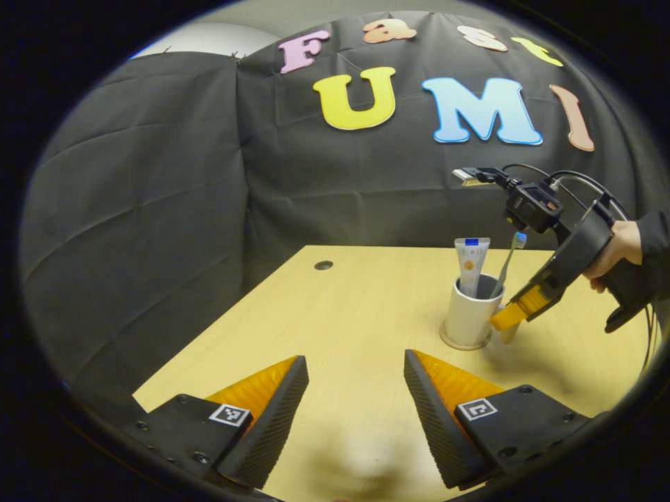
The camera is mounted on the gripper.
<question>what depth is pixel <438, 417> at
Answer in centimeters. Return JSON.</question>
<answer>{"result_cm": 6.0}</answer>
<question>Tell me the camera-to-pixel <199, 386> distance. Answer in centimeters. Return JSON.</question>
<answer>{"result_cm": 29.4}</answer>
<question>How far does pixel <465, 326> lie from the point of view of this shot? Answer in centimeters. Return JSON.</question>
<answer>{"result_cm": 30.3}</answer>
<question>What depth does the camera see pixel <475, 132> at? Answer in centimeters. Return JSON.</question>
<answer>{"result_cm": 56.0}</answer>
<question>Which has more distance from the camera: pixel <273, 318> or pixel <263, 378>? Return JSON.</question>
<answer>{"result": "pixel <273, 318>"}</answer>
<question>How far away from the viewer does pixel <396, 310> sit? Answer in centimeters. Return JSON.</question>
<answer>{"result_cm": 46.3}</answer>
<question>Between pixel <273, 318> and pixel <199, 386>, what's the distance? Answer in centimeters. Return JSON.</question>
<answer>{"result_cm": 26.5}</answer>
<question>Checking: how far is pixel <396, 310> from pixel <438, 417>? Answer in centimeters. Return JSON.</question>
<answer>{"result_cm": 42.0}</answer>
